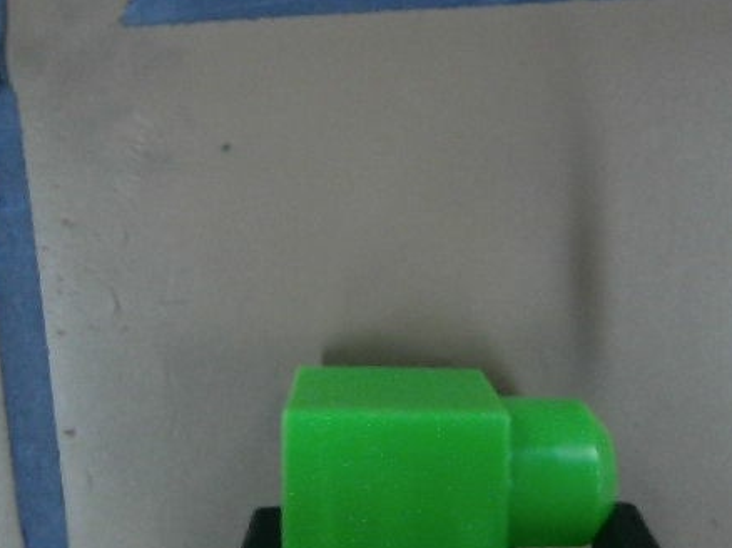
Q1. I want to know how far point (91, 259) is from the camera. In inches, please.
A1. 6.4 inches

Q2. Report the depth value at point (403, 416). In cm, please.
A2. 13.0 centimetres

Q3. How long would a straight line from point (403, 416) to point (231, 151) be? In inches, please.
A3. 2.6 inches

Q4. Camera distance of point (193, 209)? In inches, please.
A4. 6.3 inches

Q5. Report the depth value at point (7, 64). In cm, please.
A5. 15.6 centimetres

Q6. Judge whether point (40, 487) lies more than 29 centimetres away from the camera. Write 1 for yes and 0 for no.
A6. 0

